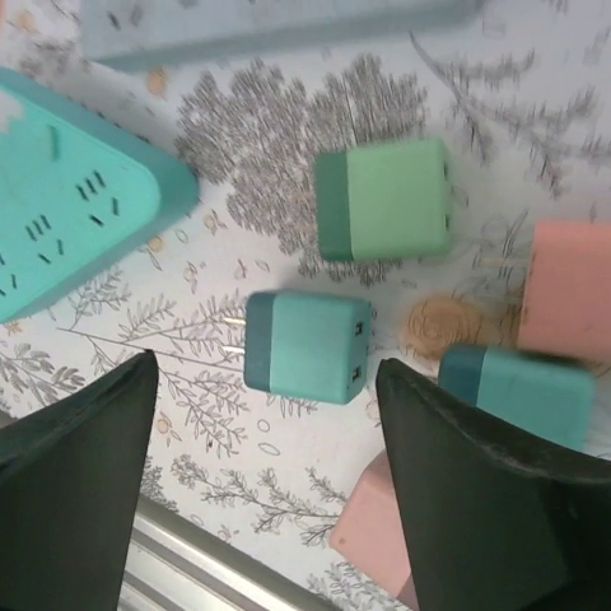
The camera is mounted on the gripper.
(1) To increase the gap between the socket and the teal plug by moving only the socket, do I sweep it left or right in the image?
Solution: Left
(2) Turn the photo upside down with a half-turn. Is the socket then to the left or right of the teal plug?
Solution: Right
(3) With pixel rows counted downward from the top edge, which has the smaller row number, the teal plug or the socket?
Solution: The socket
